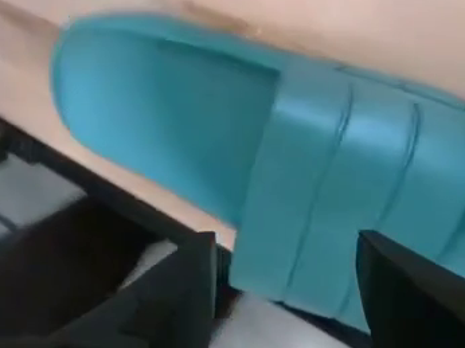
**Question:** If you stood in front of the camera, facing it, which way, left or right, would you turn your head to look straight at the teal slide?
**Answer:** left

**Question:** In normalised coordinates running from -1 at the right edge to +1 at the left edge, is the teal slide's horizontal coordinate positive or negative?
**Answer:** negative

